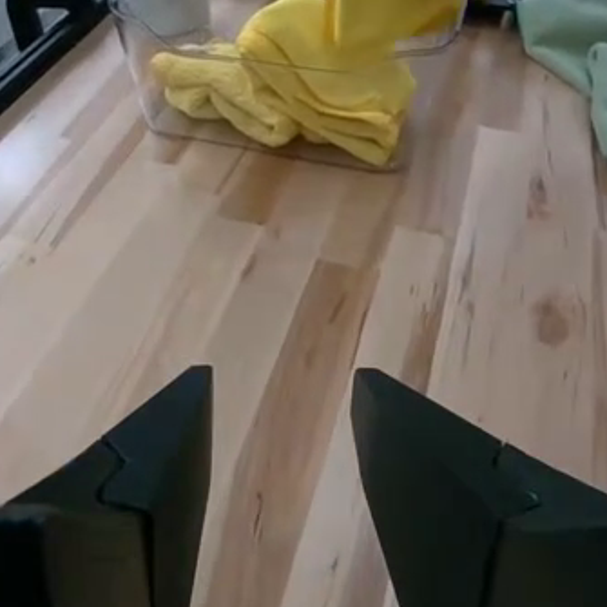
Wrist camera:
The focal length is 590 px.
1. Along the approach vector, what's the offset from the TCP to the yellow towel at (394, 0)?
35.8 centimeters
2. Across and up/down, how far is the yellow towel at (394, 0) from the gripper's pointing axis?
right by 9.6 centimeters / up by 11.0 centimeters
